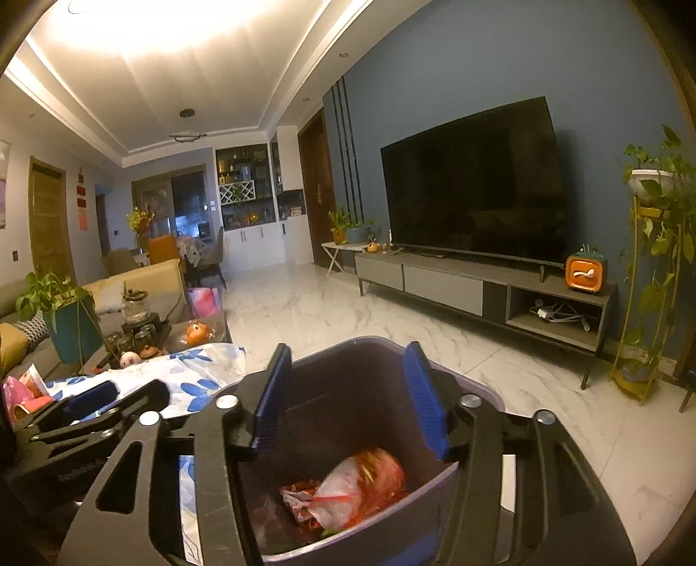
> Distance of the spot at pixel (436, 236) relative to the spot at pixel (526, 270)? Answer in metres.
0.71
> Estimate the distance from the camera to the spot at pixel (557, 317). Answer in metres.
0.98
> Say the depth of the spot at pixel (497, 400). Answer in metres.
0.17
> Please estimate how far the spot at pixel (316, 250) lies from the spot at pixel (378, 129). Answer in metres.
2.49
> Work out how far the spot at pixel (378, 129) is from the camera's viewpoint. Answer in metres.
2.23
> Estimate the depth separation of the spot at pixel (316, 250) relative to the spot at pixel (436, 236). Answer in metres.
2.64
